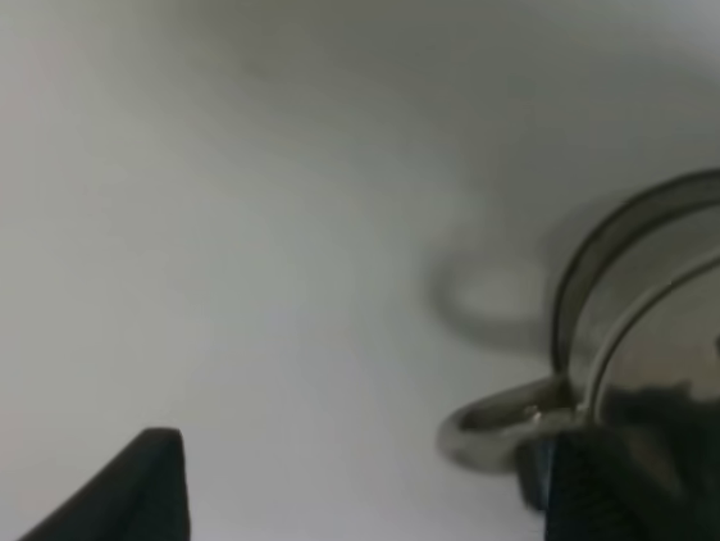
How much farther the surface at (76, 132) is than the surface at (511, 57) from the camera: 2.0 inches.
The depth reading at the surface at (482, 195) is 9.7 inches.
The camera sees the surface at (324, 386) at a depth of 10.8 inches.
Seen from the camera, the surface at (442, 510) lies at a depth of 10.6 inches.
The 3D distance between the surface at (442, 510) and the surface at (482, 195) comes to 4.3 inches.
